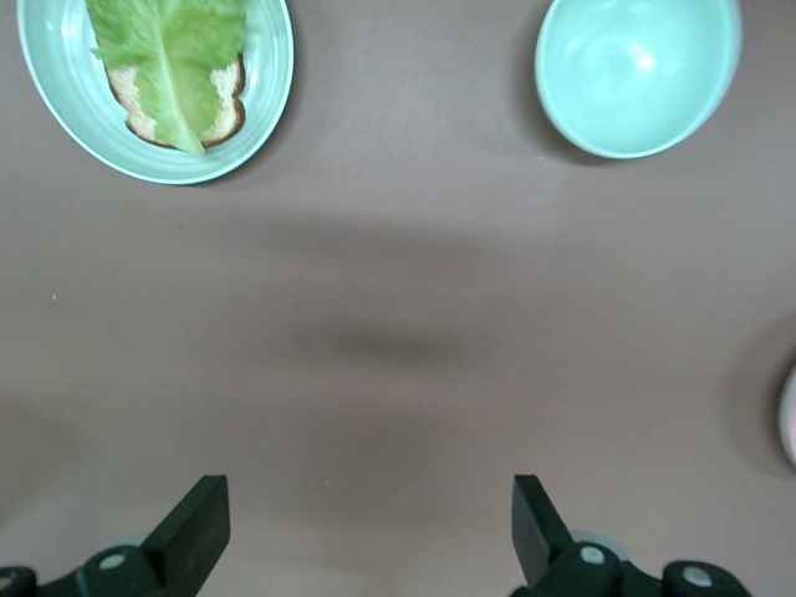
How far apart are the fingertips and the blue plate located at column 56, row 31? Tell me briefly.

41.6 centimetres in a straight line.

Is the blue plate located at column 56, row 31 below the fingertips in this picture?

No.

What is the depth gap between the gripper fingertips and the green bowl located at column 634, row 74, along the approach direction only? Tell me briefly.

Still 22.5 centimetres.

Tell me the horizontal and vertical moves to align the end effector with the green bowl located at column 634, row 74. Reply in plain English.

19.0 centimetres to the right and 22.1 centimetres up, then it's aligned.

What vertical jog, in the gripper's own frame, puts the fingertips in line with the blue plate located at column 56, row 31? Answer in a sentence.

In gripper coordinates, the vertical correction needed to align with the blue plate located at column 56, row 31 is 24.9 centimetres up.

